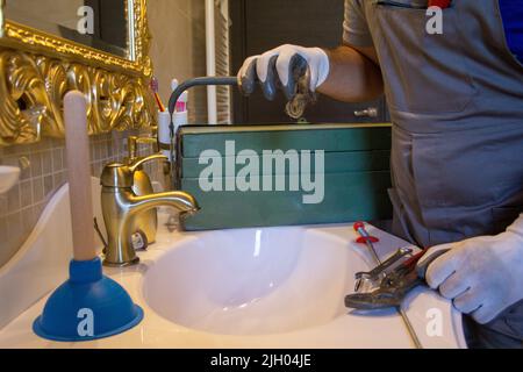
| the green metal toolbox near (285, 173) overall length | 0.4 metres |
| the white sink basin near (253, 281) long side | 0.4 metres |
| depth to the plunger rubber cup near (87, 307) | 0.9 metres |
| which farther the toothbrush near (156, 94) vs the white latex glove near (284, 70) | The toothbrush |
